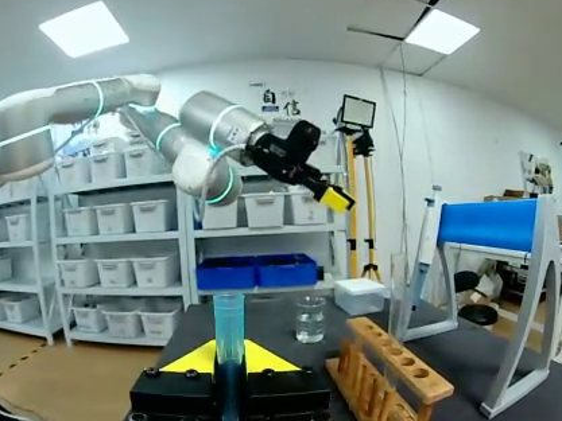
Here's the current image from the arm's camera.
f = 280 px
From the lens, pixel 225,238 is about 2.48 metres away.
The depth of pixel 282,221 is 1.95 metres.
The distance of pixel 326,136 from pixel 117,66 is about 2.12 metres.
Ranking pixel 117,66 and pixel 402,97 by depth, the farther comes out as pixel 402,97.
